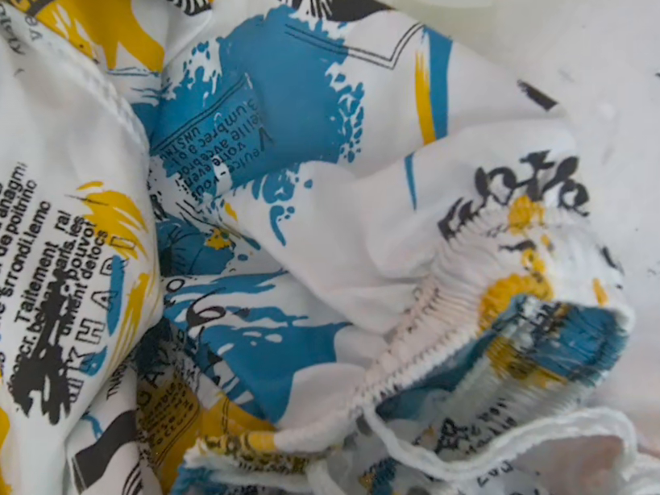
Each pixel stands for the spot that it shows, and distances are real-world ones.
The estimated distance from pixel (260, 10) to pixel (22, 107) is 8 cm.
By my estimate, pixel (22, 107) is 15 cm from the camera.
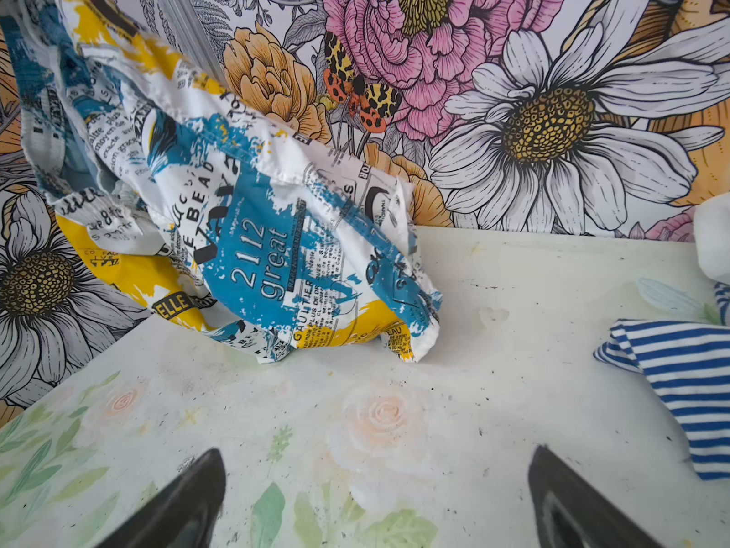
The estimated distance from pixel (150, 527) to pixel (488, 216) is 52 cm.
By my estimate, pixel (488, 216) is 50 cm from the camera.
